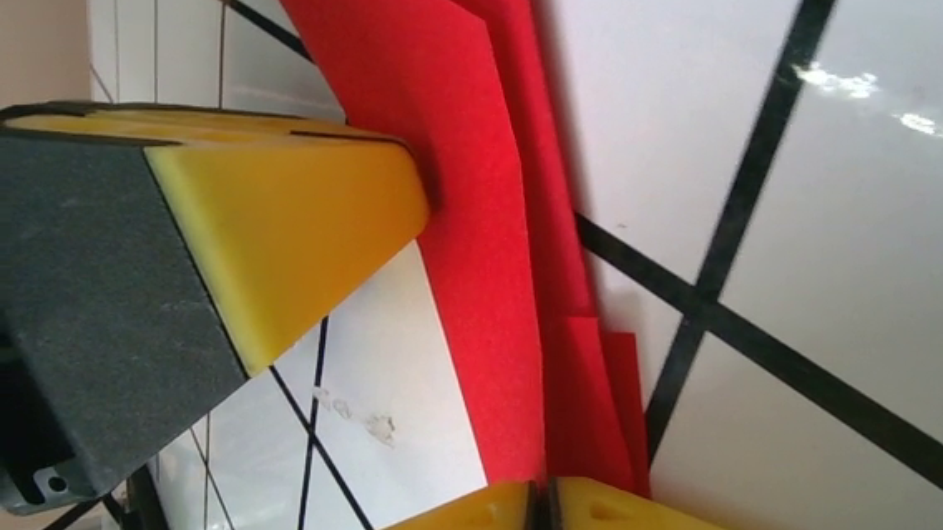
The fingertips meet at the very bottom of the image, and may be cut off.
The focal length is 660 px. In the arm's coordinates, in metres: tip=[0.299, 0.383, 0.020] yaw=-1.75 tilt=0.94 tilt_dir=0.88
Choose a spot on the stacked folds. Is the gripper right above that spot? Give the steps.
Stacked folds: at (482, 198)
Spot straight below the gripper: (589, 496)
Gap right in the image ≈ -0.016 m
Gap up in the image ≈ 0.046 m
Image right, in the arm's axes = (cos(yaw), sin(yaw)) = (cos(-1.75), sin(-1.75)) = (-0.178, -0.984)
Image up, in the arm's axes = (-sin(yaw), cos(yaw)) = (0.984, -0.178)
Move = gap right · image right + gap up · image up = -0.016 · (-0.178, -0.984) + 0.046 · (0.984, -0.178) = (0.048, 0.008) m
Goal = tip + move = (0.299, 0.383) + (0.048, 0.008) = (0.347, 0.391) m
Length of the move = √(0.048² + 0.008²) = 0.049 m
Lined up (within 0.02 m)? 0.049 ≥ 0.02, so no
